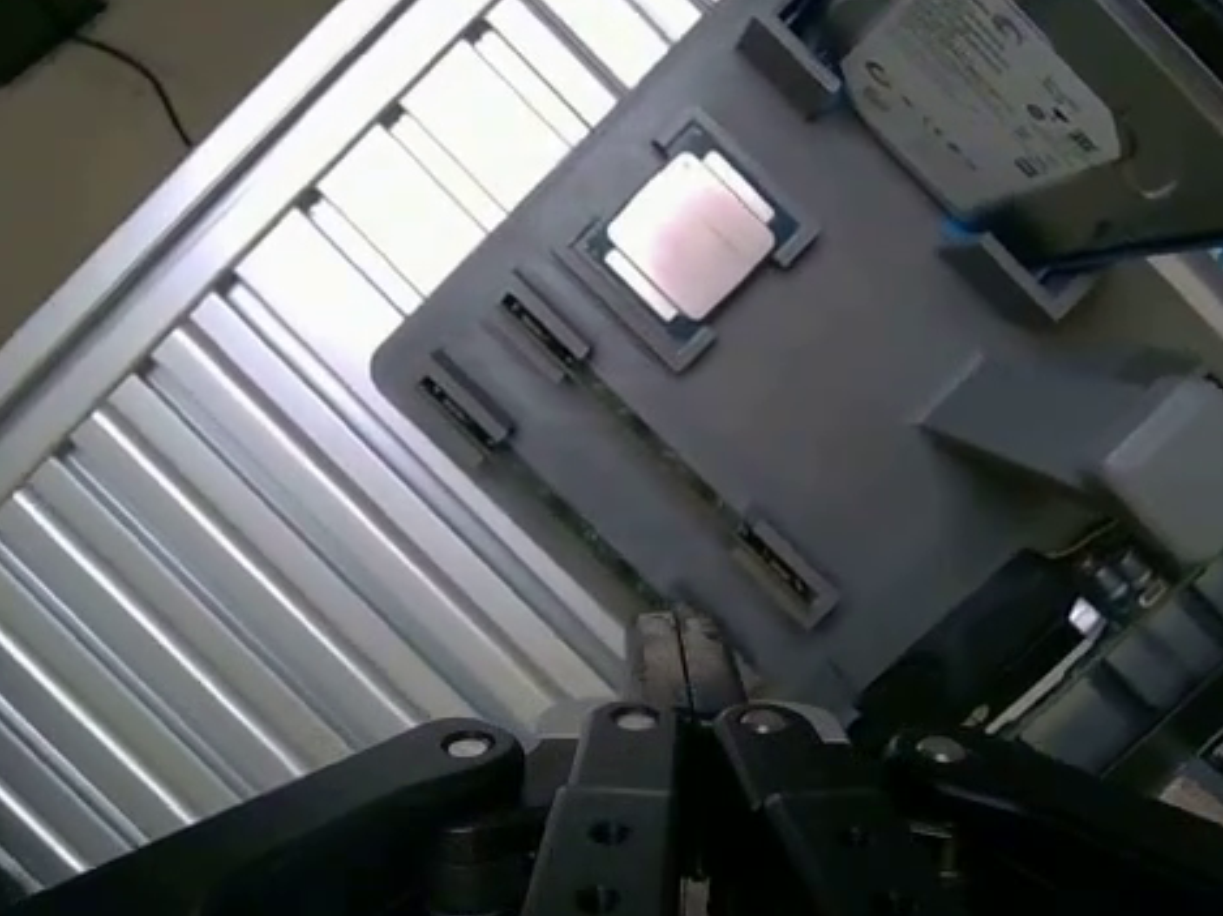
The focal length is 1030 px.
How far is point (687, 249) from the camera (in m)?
0.32
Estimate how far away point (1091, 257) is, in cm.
28.0
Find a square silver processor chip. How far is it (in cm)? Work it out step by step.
Pixel: (692, 230)
Edge pixels: (636, 291), (747, 181)
Size in pixels = √((747 − 636)² + (291 − 181)²) = 156 px
Physical size ≈ 4.9 cm
Depth = focal length × physical size / size in pixels = 1030 × 4.9 / 156 = 32.4 cm
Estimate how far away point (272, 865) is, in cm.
8.4
